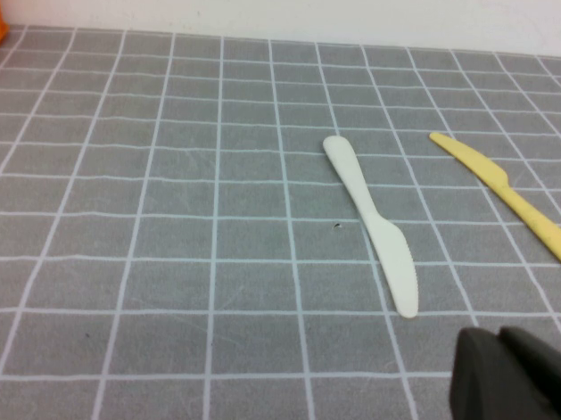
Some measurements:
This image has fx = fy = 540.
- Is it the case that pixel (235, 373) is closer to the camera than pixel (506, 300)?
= Yes.
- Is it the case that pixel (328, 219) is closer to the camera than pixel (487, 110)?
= Yes.
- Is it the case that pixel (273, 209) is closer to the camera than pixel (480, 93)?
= Yes.
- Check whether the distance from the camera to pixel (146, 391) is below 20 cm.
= No.
